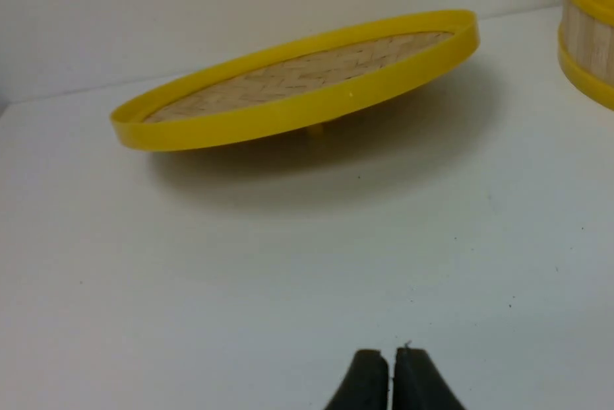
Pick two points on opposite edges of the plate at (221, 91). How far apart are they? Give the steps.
True span ≈ 22.3 cm
Opposite edges: (117, 136), (477, 33)
Span in the image = sqrt((477 - 117)^2 + (136 - 33)^2) = 374 px
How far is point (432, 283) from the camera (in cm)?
31.5
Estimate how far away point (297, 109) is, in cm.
30.6
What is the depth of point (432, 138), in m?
0.417
